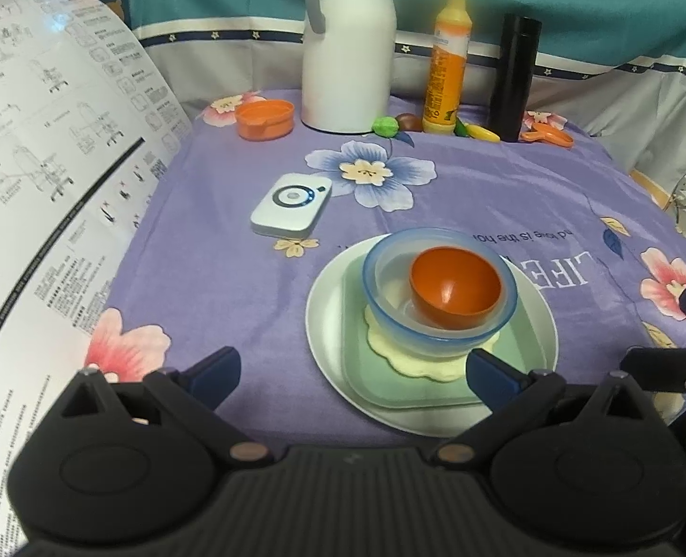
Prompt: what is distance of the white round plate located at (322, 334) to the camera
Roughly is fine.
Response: 237 mm

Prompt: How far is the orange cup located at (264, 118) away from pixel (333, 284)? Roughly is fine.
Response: 313 mm

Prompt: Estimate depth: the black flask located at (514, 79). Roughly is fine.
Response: 460 mm

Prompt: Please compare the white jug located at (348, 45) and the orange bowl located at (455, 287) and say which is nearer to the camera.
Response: The orange bowl

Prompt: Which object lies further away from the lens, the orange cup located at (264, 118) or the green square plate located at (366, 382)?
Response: The orange cup

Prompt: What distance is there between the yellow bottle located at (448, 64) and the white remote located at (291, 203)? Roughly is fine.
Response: 327 mm

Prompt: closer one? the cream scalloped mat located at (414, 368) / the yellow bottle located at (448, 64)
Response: The cream scalloped mat

